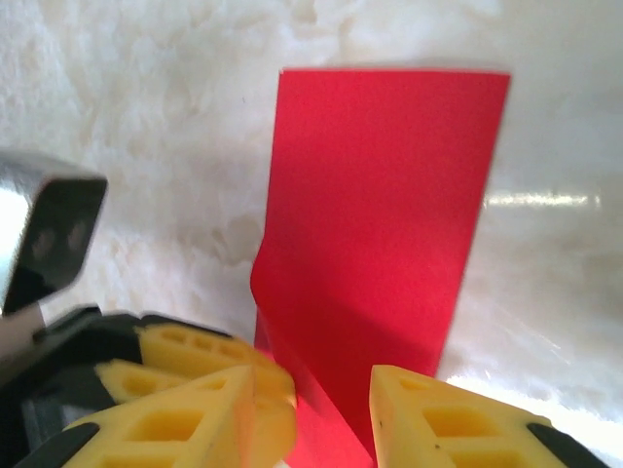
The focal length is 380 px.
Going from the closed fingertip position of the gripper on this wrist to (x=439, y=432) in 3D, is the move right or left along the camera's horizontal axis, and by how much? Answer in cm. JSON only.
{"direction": "right", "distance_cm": 2.4}

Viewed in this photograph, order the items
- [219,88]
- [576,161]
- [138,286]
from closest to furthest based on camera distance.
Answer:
[576,161] < [219,88] < [138,286]

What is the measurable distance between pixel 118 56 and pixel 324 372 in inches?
9.44

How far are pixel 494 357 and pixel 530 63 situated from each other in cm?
9.0

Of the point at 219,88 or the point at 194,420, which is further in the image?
the point at 219,88

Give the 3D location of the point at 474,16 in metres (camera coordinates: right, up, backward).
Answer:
(0.050, 0.068, -0.116)

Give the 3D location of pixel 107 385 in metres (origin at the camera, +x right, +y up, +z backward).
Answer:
(-0.062, -0.045, -0.115)

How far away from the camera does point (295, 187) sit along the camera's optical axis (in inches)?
6.66

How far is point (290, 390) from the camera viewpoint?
0.491ft

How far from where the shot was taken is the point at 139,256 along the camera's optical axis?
0.874 feet

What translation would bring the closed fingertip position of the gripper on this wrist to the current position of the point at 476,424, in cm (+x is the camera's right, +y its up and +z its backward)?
(2.9, 0.2, 2.5)

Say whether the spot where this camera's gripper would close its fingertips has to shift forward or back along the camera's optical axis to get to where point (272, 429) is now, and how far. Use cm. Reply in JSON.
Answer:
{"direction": "forward", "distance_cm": 3.3}

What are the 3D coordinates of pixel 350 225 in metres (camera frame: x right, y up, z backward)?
(0.016, 0.005, -0.154)

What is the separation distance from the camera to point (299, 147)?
0.165 m

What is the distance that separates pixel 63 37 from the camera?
0.301 metres

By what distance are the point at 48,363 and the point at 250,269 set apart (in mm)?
94

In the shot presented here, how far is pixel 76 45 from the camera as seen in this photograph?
28.8 centimetres

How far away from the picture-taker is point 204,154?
207 mm

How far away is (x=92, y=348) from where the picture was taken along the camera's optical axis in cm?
14.1

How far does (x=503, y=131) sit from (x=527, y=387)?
80 mm

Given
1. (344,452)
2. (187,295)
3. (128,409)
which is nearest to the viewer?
(128,409)

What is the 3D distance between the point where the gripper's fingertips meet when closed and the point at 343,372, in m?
0.075

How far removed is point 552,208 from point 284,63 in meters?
0.118

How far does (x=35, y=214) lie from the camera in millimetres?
96

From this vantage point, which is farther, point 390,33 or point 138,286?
point 138,286

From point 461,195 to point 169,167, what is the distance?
0.172 m

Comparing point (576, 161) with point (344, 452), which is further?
point (344, 452)
